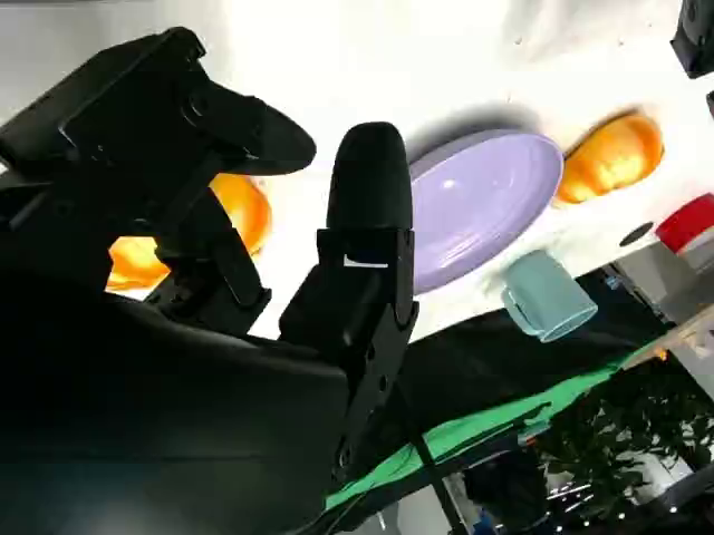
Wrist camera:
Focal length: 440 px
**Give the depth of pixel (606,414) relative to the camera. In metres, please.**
3.810

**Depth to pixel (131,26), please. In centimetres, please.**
16.7

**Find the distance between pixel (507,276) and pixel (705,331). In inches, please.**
79.9

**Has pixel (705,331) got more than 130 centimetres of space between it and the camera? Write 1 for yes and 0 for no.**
1

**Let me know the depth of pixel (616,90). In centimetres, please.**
33.8

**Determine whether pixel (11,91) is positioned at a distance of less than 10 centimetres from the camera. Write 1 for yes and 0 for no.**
0

